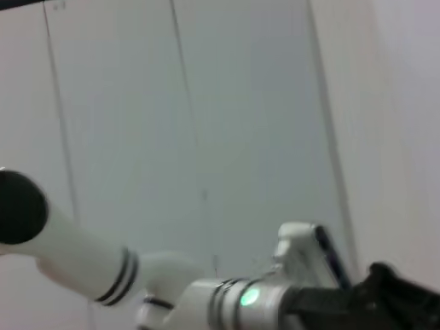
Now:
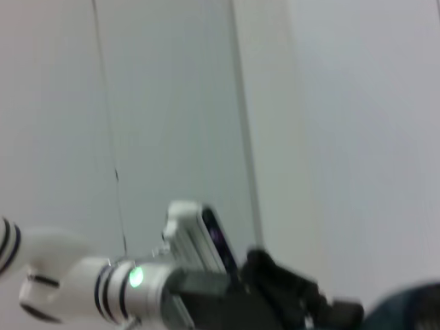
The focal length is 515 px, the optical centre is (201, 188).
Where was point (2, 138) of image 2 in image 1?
[102, 170]
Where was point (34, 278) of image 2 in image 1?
[150, 301]
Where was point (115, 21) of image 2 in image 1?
[199, 51]
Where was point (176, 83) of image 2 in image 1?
[261, 105]
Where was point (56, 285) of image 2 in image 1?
[171, 307]
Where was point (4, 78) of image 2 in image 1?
[101, 114]
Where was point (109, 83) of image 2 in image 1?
[196, 111]
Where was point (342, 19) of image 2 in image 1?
[435, 25]
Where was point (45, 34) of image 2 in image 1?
[135, 70]
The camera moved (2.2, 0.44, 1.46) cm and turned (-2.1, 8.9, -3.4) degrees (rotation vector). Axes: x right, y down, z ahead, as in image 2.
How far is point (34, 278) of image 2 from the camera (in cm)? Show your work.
In image 1: (150, 301)
Lens distortion: small
Corrected for the turn = (150, 301) rotated by (2.1, -8.9, 3.4) degrees = (62, 279)
Parallax in x = 62 - 34 = 28 px
Pixels from centre = 62 - 201 = -139 px
Depth = (focal length * move right - pixels from centre * move ahead) / parallax = (515 * 2.2 - (-139) * 1.46) / 28 = (1133 - (-202.94)) / 28 = 1335.94 / 28 = 47.7 cm
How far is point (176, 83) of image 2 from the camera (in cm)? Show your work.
In image 1: (261, 105)
Lens distortion: small
Corrected for the turn = (261, 105) rotated by (2.1, -8.9, 3.4) degrees = (186, 87)
Parallax in x = 186 - 176 = 10 px
Pixels from centre = 186 - 201 = -15 px
Depth = (focal length * move right - pixels from centre * move ahead) / parallax = (515 * 2.2 - (-15) * 1.46) / 10 = (1133 - (-21.9)) / 10 = 1154.9 / 10 = 115.5 cm
